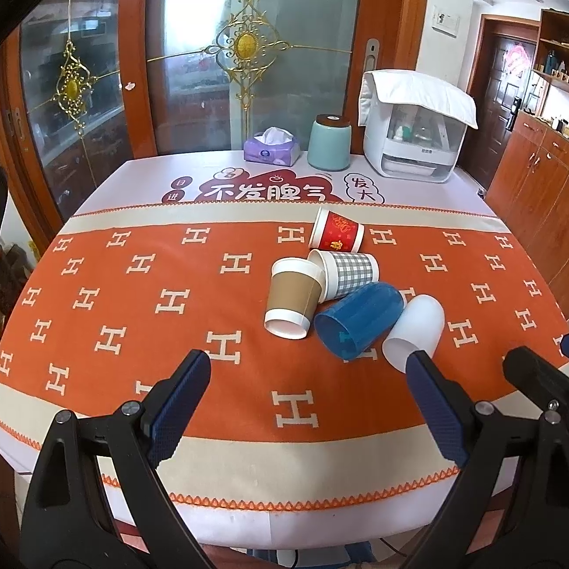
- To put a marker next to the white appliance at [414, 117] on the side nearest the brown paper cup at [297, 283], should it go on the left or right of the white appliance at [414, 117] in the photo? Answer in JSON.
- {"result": "left"}
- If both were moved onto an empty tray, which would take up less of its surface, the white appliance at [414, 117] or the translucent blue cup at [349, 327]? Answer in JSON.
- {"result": "the translucent blue cup"}
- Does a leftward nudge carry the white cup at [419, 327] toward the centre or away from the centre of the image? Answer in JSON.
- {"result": "toward the centre"}
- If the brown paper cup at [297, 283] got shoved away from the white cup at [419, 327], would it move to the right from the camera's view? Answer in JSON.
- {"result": "no"}
